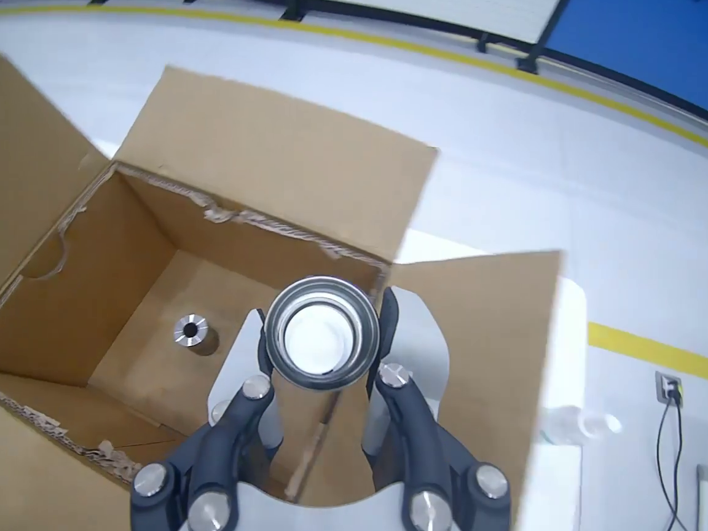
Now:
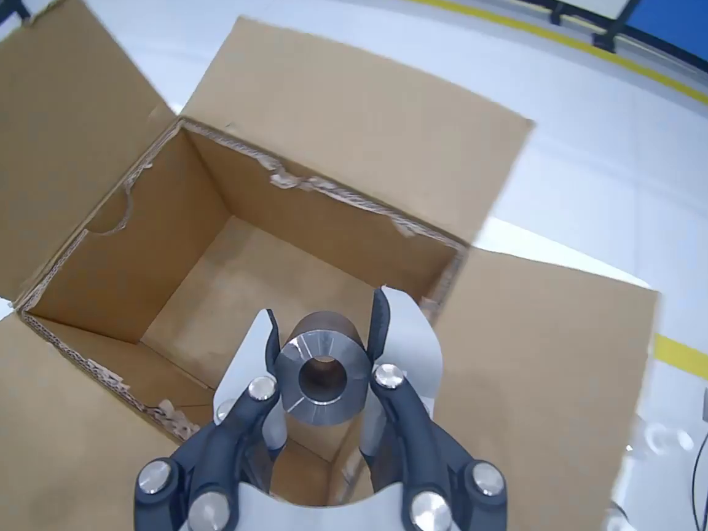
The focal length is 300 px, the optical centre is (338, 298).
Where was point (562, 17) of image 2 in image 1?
[487, 45]
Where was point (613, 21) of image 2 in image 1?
[533, 45]
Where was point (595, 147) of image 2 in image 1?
[526, 160]
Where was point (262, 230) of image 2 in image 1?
[208, 262]
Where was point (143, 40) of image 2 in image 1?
[88, 80]
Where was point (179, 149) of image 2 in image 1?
[114, 191]
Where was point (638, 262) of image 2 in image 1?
[575, 261]
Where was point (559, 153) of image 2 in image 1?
[495, 169]
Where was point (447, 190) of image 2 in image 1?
[366, 214]
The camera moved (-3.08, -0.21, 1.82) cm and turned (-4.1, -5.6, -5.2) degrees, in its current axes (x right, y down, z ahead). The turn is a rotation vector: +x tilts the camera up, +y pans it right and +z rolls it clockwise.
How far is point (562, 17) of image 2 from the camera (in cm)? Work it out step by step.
Same point in image 1: (487, 45)
Lens distortion: too large to triangulate
Estimated depth ~ 145.9 cm
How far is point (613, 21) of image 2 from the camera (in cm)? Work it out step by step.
Same point in image 1: (533, 45)
Lens distortion: too large to triangulate
Estimated depth ~ 135.1 cm
